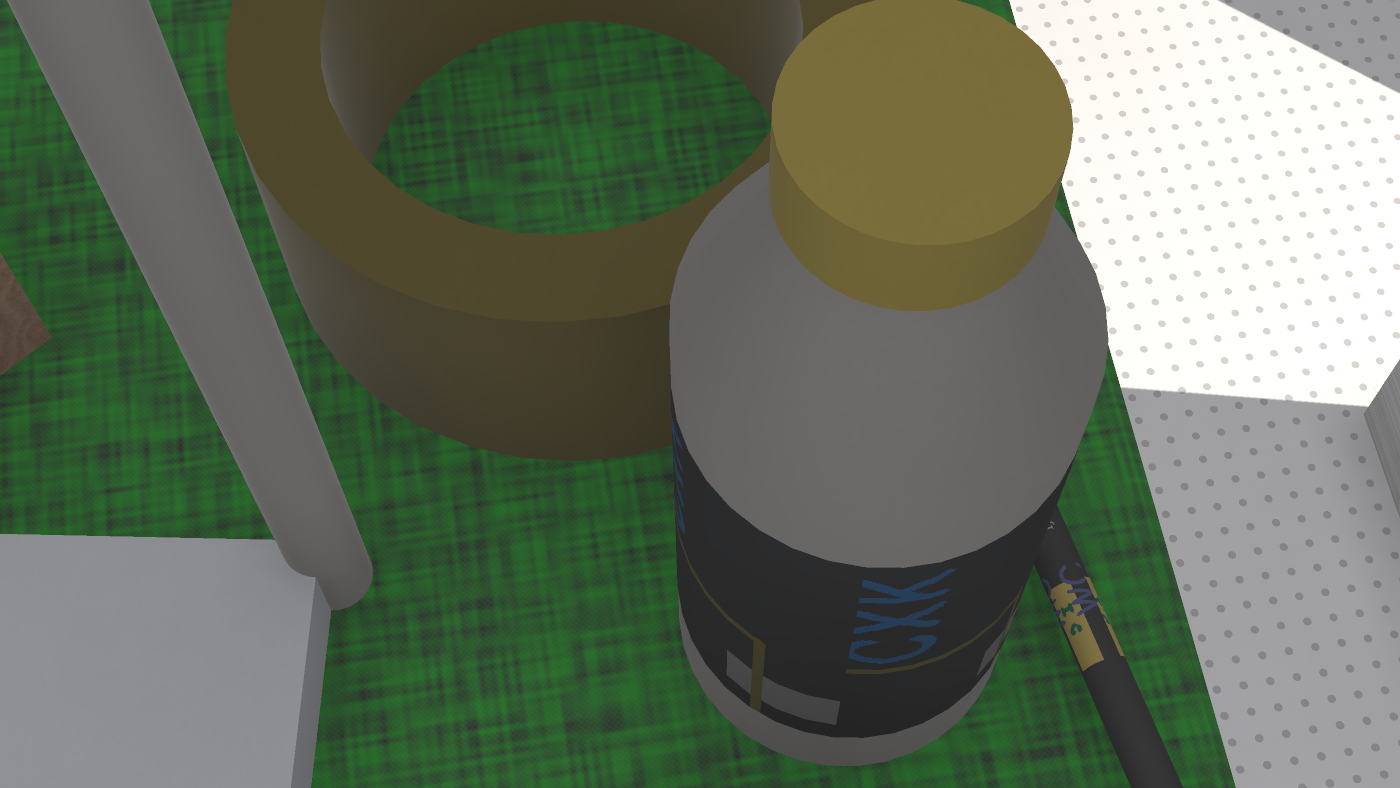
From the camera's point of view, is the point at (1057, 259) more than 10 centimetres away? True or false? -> True
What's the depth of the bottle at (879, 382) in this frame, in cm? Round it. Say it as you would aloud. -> Twenty-one centimetres
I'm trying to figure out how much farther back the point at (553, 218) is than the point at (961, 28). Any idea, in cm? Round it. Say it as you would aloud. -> Fifteen centimetres
